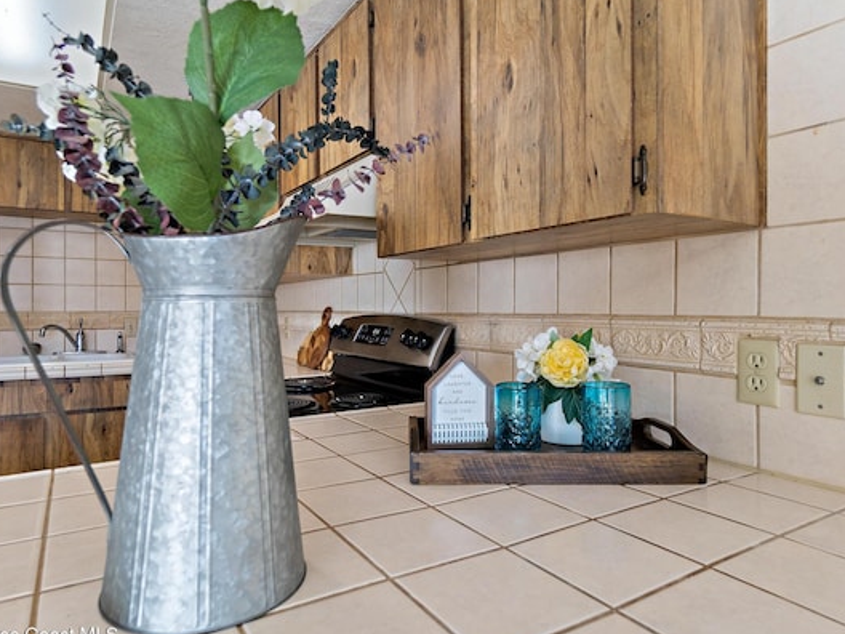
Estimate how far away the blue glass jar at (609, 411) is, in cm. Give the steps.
Edges: (606, 380), (606, 452)
Actual size ~ 11.5 cm
Size in the image = 452 - 380 = 72 px
Focal length ~ 550 px
Distance = focal length * actual size / size in the image = 550 * 11.5 / 72 = 87.8 cm
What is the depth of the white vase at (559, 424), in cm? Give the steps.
Edges: (559, 400), (559, 445)
Actual size ~ 7.6 cm
Size in the image = 445 - 400 = 45 px
Distance = focal length * actual size / size in the image = 550 * 7.6 / 45 = 92.9 cm
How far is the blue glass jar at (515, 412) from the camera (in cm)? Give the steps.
Edges: (518, 381), (518, 451)
Actual size ~ 11.4 cm
Size in the image = 451 - 381 = 70 px
Distance = focal length * actual size / size in the image = 550 * 11.4 / 70 = 89.6 cm
